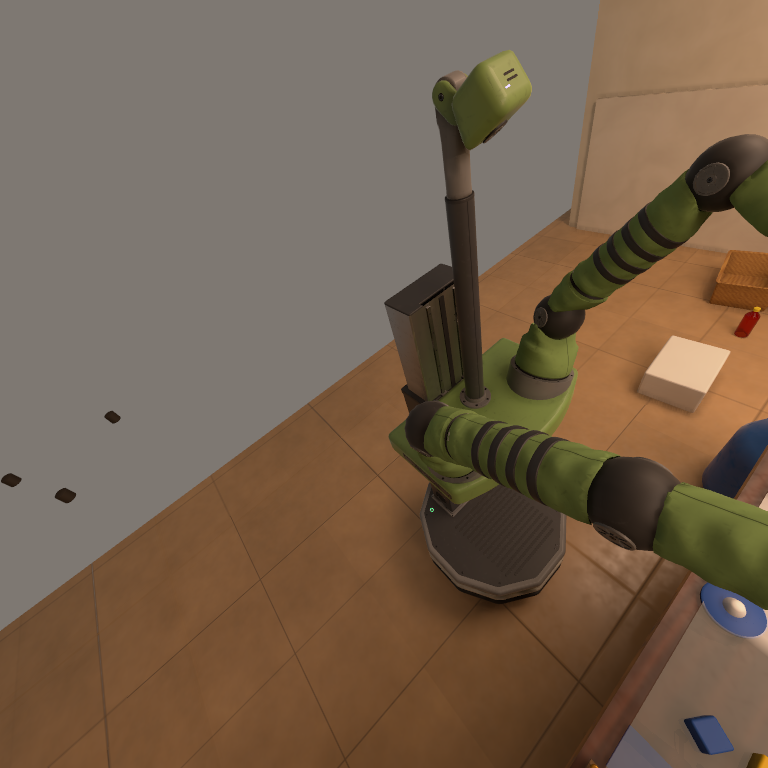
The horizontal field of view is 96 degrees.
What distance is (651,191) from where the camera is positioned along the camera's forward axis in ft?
9.280

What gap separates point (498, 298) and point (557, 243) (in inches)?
40.11

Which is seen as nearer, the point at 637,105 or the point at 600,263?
the point at 600,263

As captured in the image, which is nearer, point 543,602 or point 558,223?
point 543,602

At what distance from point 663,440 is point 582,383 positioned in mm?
527

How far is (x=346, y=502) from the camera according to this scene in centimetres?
203.5

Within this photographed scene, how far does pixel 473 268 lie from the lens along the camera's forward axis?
2.273 feet

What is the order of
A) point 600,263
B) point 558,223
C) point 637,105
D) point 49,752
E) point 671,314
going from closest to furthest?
point 600,263
point 49,752
point 671,314
point 637,105
point 558,223

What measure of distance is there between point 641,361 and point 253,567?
267.2 centimetres

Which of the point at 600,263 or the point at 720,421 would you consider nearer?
the point at 600,263

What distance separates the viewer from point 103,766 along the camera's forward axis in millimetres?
1470

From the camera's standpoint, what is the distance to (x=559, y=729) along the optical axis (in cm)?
122.9

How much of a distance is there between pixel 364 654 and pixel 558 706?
0.773 metres

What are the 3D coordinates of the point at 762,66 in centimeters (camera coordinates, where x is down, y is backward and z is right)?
(-192.6, -207.7, 229.6)

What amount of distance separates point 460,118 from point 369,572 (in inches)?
72.48

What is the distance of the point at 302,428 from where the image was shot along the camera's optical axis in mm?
2526

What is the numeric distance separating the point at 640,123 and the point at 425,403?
3.358 metres

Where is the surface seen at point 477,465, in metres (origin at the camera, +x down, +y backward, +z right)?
(0.133, -0.558, 0.153)

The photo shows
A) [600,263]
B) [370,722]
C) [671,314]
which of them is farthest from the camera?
[671,314]

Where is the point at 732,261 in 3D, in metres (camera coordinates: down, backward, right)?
(-0.884, -2.471, 2.515)

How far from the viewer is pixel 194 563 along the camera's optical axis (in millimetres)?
2005

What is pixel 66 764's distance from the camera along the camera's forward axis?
1506 millimetres

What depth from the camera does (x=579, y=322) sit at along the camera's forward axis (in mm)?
854
